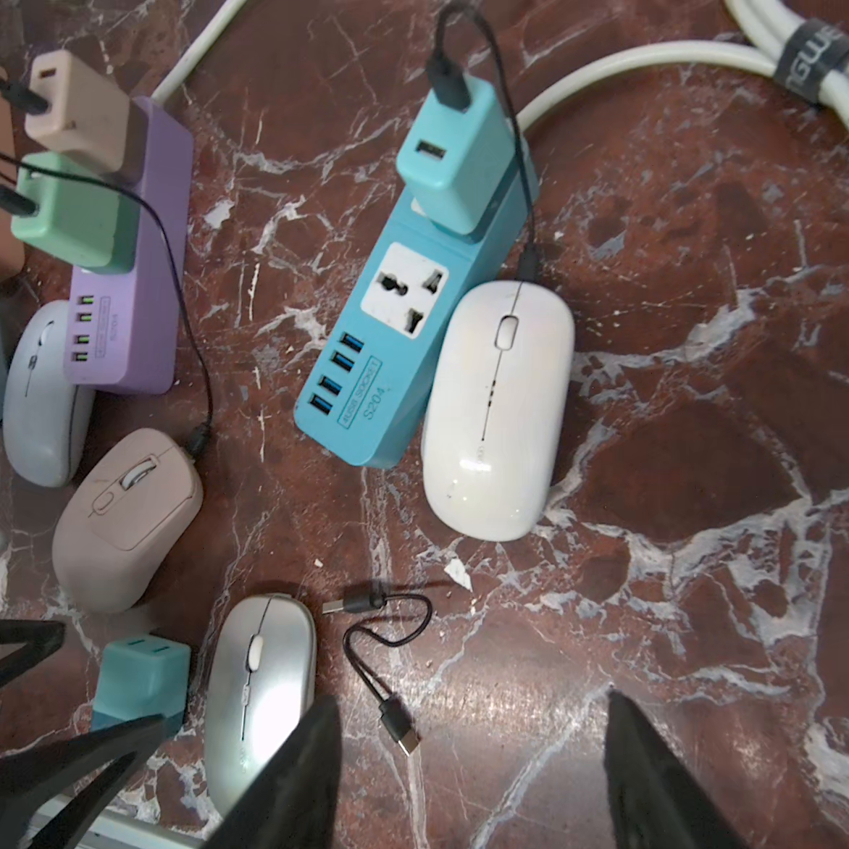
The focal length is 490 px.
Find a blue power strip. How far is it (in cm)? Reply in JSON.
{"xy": [362, 402], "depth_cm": 23.0}
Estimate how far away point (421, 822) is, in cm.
23.7
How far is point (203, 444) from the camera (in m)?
0.287
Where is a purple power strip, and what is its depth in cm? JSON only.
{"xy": [120, 335], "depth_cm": 27.5}
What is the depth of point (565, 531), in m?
0.230
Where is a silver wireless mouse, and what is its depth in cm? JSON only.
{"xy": [265, 649], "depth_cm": 24.5}
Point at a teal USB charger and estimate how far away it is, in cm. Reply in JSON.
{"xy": [458, 145], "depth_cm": 17.6}
